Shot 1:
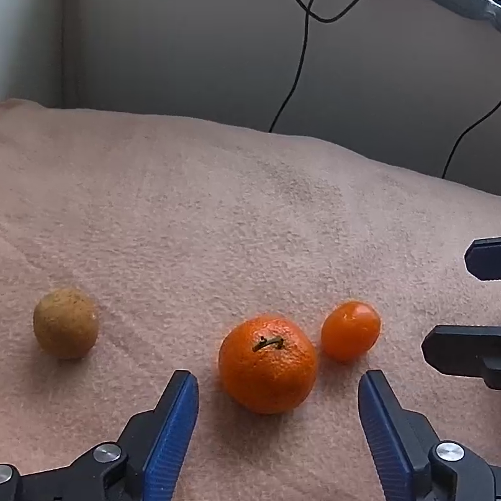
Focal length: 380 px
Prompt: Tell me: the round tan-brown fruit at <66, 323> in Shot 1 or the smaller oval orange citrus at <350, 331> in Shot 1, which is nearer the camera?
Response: The round tan-brown fruit is closest.

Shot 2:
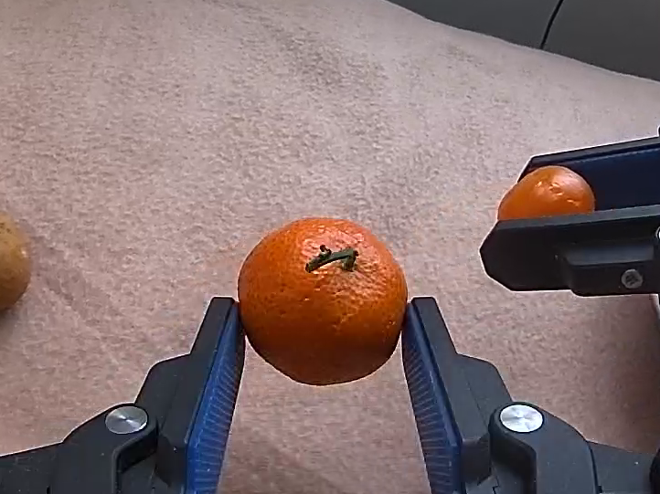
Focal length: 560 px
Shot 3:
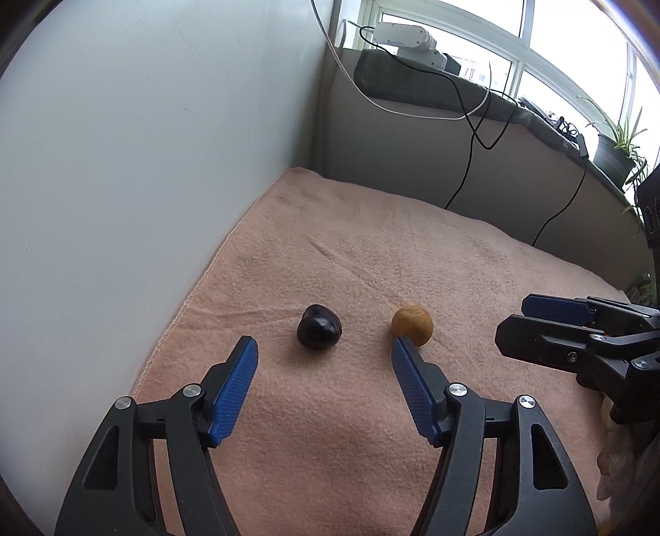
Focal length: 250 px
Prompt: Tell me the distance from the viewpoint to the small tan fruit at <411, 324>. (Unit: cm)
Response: That's 14.8 cm.

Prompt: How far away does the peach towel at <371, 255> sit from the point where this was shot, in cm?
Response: It's 21.5 cm away.

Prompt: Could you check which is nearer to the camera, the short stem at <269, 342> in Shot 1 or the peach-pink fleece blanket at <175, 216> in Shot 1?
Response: Closer: the short stem

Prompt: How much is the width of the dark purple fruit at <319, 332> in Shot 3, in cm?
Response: Approximately 2.6 cm.

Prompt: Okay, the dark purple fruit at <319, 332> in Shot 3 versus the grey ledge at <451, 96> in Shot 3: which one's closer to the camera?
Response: It's the dark purple fruit.

